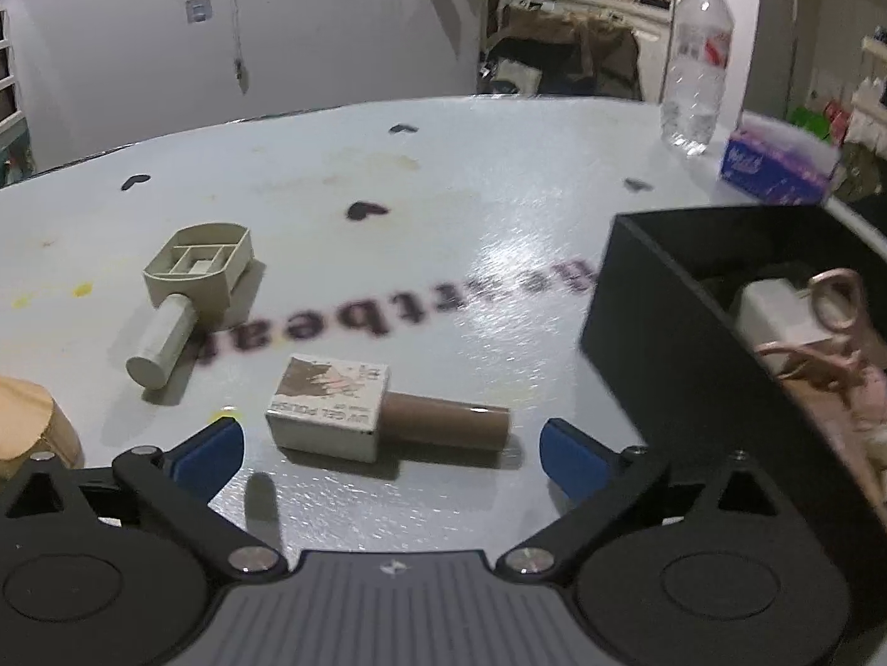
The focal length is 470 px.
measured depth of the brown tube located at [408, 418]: 15.8 cm
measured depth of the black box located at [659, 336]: 14.7 cm
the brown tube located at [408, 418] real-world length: 4.5 cm
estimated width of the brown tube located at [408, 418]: 1.6 cm
